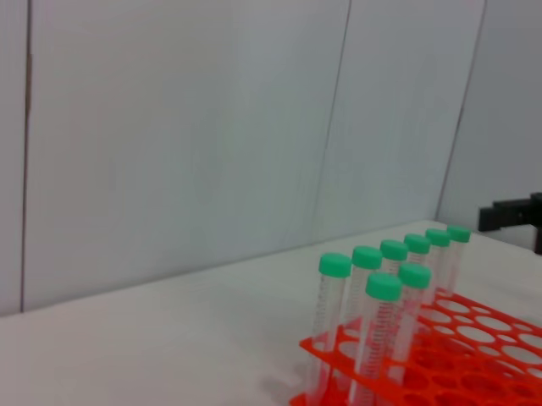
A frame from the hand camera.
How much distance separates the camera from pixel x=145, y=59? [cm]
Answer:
45.8 cm
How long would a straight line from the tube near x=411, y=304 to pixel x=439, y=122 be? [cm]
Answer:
58.4 cm
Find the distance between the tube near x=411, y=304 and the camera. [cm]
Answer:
35.1 cm
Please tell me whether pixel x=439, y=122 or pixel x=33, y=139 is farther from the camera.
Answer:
pixel x=439, y=122
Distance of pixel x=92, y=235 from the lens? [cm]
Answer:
47.4 cm
